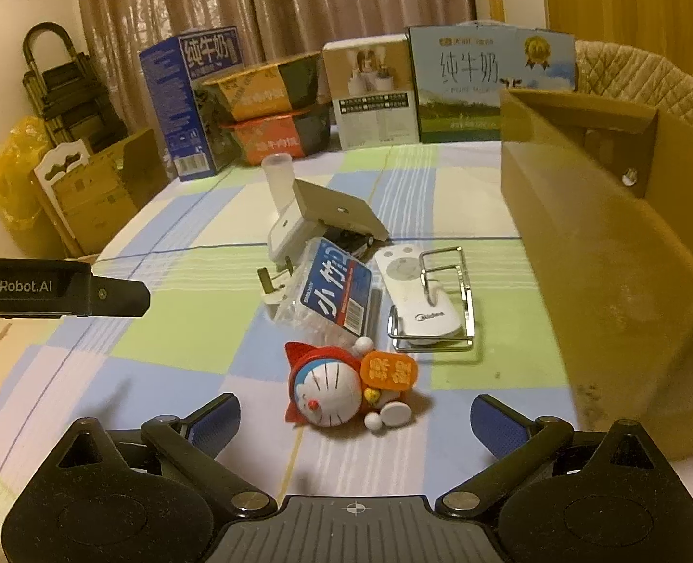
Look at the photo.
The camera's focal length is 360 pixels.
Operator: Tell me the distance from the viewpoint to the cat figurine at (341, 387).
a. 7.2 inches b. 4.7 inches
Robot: a
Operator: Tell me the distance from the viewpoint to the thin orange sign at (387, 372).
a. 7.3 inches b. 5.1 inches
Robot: a
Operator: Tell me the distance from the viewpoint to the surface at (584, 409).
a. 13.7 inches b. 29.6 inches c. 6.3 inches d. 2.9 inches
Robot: c
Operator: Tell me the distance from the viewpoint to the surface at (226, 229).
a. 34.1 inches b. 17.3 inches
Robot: b
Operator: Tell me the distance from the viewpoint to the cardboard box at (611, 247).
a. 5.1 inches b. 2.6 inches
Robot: a
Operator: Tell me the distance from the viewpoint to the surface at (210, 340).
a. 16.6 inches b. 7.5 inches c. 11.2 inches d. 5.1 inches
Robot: c
